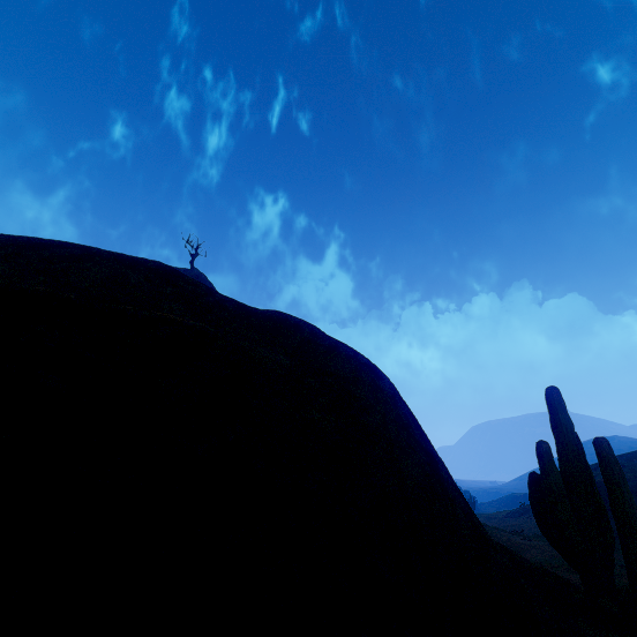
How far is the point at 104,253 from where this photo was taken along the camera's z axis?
7594 mm

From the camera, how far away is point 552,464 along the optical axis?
706 centimetres

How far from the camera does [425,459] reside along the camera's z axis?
5574mm

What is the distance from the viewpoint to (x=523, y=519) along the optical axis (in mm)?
32257

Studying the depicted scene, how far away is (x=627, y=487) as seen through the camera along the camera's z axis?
663 centimetres

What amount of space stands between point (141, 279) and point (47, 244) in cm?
172

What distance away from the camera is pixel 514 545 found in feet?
55.0

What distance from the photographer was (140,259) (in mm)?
8013

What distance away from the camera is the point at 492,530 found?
62.2 ft

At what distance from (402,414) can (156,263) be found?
6.05m

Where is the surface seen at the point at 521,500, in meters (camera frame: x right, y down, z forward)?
(39.97, 35.95, 72.99)

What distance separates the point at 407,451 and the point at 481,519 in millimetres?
43392

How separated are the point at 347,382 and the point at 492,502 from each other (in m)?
88.5

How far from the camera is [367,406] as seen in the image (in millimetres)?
5564

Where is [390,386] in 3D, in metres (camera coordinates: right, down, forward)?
(1.32, 1.24, 6.77)

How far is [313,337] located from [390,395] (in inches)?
75.5

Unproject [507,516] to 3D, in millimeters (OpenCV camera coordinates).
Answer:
(20186, 21214, 39534)
